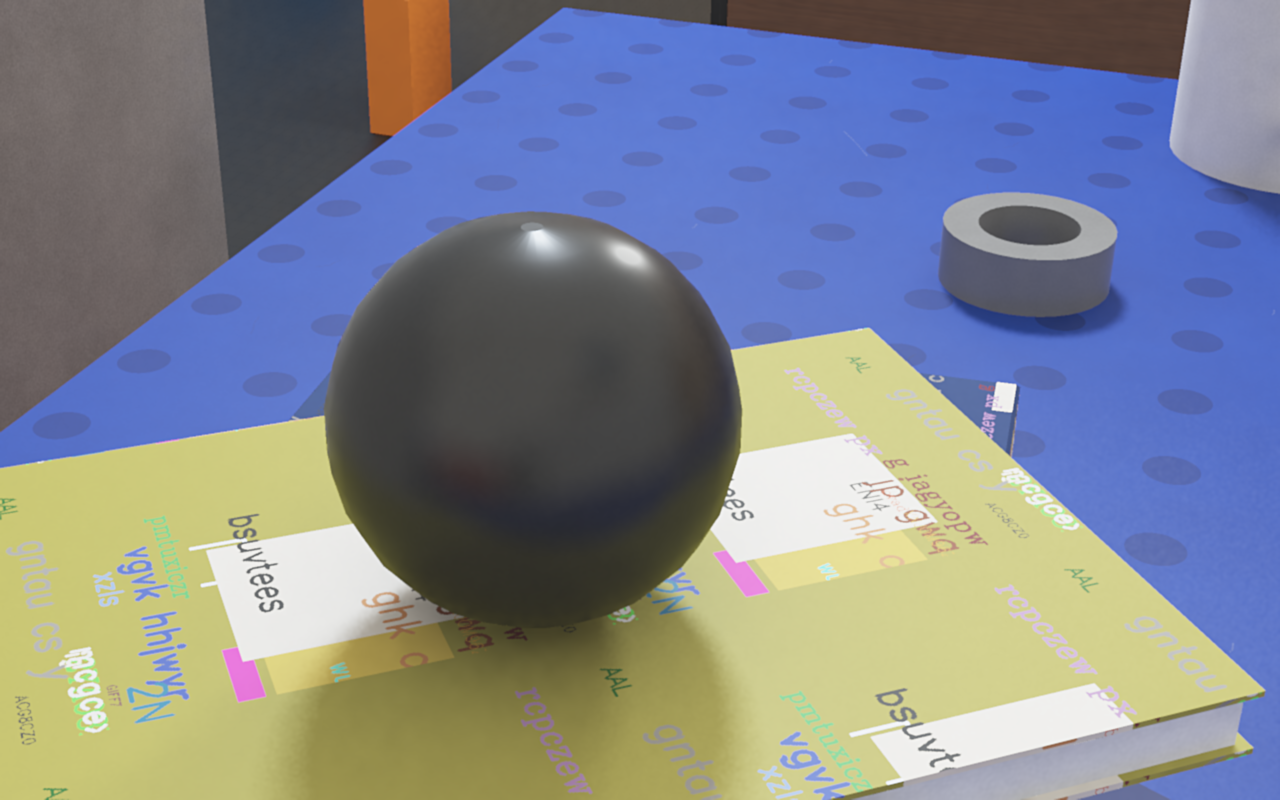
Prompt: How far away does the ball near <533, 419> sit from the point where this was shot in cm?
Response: Roughly 23.2 cm.

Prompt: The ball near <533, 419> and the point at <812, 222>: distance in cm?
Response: approx 42.6 cm

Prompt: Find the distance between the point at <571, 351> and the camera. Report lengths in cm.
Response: Its depth is about 23.4 cm.

